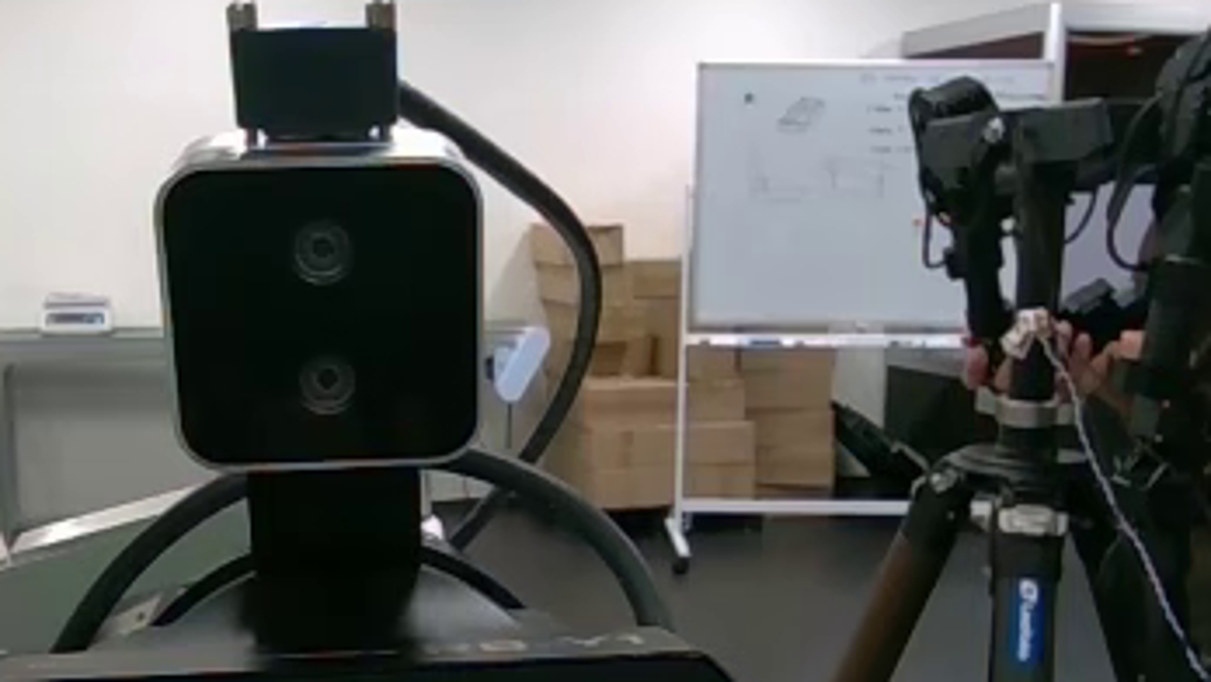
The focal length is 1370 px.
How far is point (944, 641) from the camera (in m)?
4.21
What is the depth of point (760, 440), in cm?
542.2
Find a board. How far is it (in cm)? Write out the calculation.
Position in the image: (795, 193)
Edge pixels: (871, 60), (871, 328)
Size in pixels = 328 - 60 = 268 px
Real size ≈ 99.2 cm
Depth = focal length × real size / size in pixels = 1370 × 99.2 / 268 = 507.1 cm
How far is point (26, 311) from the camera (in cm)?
528.3
